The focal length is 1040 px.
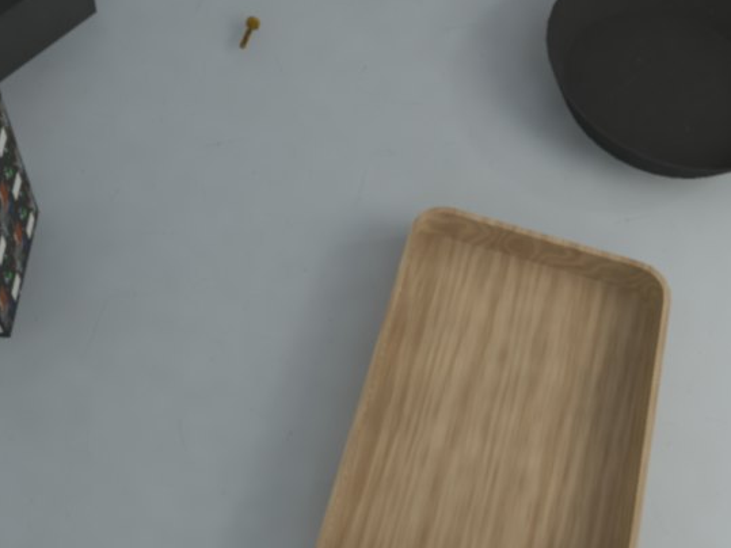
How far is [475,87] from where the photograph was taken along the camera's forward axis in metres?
0.907

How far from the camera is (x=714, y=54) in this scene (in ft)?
3.110

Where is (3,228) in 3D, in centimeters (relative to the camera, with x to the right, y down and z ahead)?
(-24.3, -3.1, 71.1)

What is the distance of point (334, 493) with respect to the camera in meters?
0.682

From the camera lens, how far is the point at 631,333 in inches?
31.49

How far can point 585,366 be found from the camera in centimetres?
78.2

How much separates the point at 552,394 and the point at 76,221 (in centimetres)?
38.2

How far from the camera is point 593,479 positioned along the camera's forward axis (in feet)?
2.426

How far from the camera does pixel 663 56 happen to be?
0.941m

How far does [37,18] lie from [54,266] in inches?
8.37

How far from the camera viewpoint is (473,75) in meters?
0.913

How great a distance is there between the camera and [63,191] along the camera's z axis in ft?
2.675

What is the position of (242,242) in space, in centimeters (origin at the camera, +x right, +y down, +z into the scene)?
(-9.5, -2.5, 80.9)

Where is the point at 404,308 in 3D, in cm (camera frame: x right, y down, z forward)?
(3.0, 2.6, 79.1)

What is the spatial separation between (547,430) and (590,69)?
34.8 centimetres
